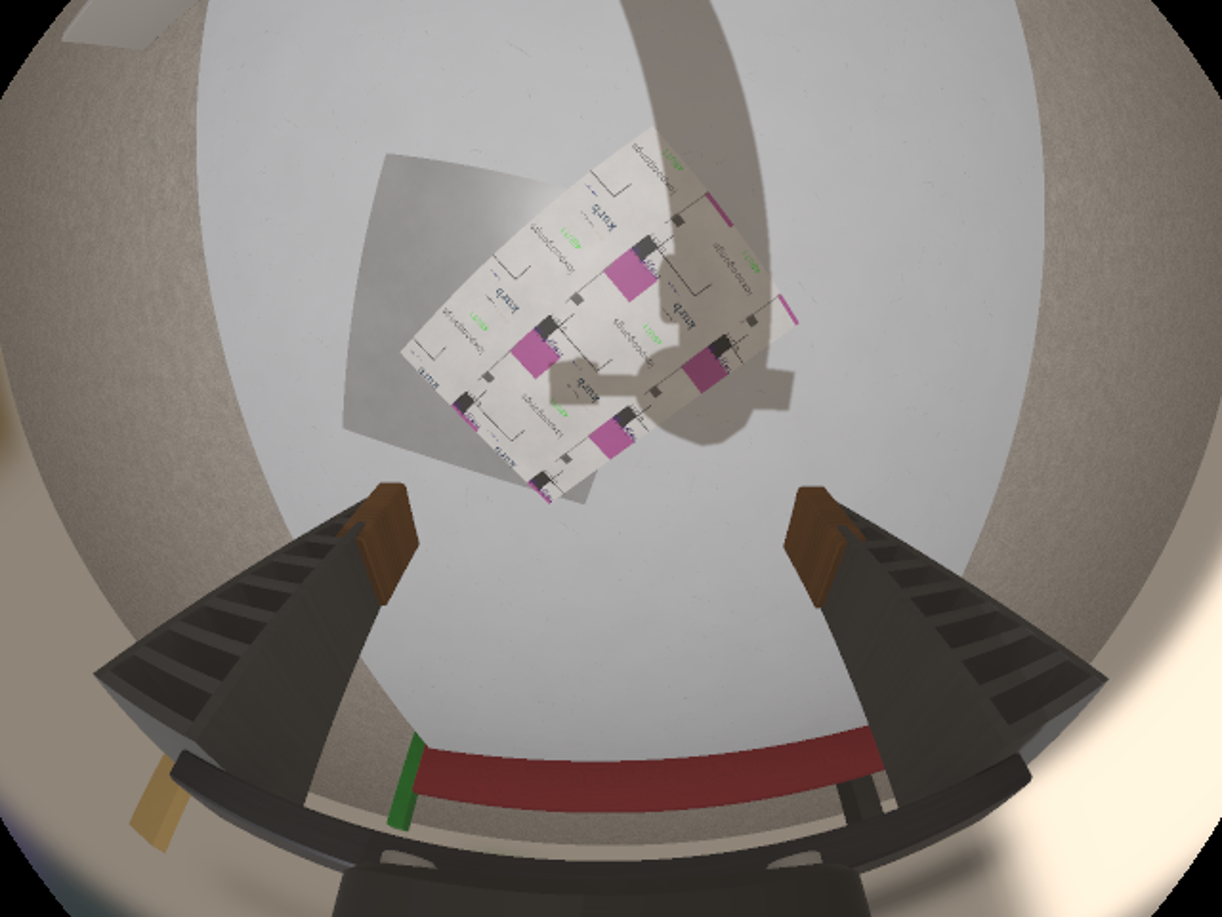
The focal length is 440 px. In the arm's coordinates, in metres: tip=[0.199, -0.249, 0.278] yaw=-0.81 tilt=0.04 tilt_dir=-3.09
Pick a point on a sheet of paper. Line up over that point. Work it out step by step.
Sheet of paper: at (600, 318)
Going straight down, the gripper lands at: (612, 323)
Offset right in the picture ≈ -0.010 m
Offset up in the picture ≈ 0.004 m
Picture right, in the arm's axes = (cos(yaw), sin(yaw)) = (cos(-0.81), sin(-0.81)) = (0.689, -0.724)
Picture up, in the arm's axes = (-sin(yaw), cos(yaw)) = (0.724, 0.689)
Move = offset right × picture right + offset up × picture up = -0.010 × (0.689, -0.724) + 0.004 × (0.724, 0.689) = (-0.004, 0.010) m
Goal = tip + move = (0.199, -0.249) + (-0.004, 0.010) = (0.195, -0.239) m
Distance to move = √((-0.004)² + 0.010²) = 0.011 m
Already lined up (within 0.02 m)? 0.011 < 0.02, so yes
